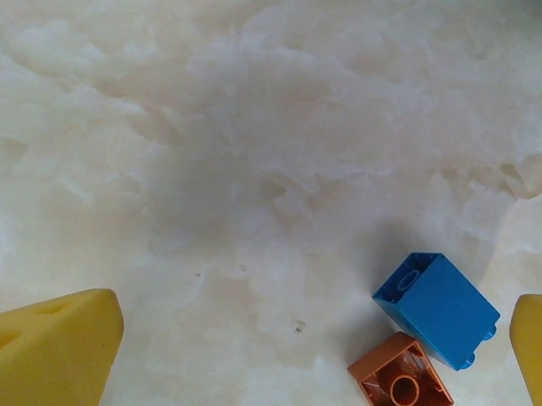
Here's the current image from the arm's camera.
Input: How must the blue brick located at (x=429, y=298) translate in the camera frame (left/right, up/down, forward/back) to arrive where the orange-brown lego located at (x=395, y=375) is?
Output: Left 1.4 centimetres / down 3.4 centimetres / forward 0.2 centimetres
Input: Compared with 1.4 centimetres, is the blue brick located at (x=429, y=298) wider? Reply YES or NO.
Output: YES
